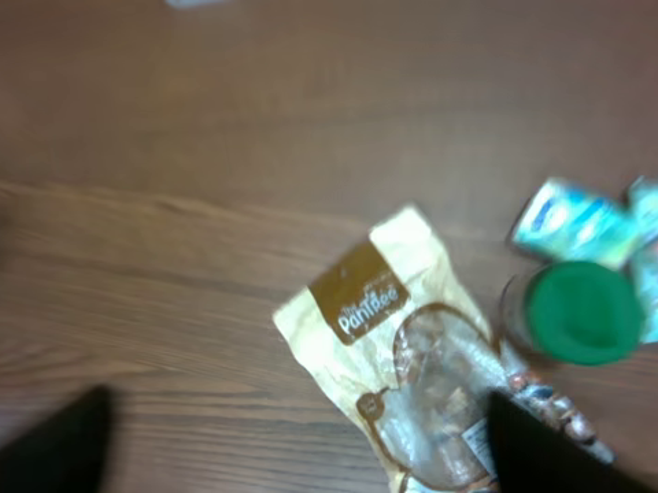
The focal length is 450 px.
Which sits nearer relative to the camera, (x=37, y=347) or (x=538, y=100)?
(x=538, y=100)

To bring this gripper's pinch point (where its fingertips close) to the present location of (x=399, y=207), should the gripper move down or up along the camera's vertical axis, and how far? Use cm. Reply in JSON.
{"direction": "up", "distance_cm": 6.9}

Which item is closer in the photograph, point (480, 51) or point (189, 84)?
point (480, 51)

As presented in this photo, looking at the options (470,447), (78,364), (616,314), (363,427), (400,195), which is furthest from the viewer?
(78,364)

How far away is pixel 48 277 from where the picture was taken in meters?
0.44

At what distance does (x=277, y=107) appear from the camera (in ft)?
1.38

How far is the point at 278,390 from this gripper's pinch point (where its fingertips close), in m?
0.31

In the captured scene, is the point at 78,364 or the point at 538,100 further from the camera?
the point at 78,364

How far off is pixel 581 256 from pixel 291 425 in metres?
0.27

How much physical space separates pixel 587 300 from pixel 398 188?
172mm

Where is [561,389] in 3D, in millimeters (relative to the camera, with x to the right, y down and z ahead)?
(181, 112, 355)

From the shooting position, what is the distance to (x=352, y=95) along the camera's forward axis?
410mm

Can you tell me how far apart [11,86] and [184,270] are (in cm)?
30.4

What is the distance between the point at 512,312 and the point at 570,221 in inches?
3.19

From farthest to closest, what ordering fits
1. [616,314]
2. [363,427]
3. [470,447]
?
1. [363,427]
2. [470,447]
3. [616,314]

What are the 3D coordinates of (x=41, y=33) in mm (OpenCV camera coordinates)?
(-323, -240, 480)

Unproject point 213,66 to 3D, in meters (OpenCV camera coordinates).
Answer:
(-0.116, -0.180, 0.438)

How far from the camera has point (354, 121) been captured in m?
0.41

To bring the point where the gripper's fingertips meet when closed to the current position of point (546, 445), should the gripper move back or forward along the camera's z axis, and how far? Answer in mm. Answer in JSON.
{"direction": "back", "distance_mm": 18}

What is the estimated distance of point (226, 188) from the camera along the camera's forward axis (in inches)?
16.57

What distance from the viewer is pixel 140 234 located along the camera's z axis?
0.43 m

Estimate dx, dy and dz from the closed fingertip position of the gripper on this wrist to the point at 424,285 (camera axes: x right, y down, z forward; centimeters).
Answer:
(8.2, -0.3, 27.1)

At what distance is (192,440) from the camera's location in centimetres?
40.1

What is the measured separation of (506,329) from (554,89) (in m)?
0.20

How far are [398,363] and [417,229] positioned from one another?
110 millimetres

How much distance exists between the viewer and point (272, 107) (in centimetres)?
42.2

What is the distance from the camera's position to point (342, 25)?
16.50 inches
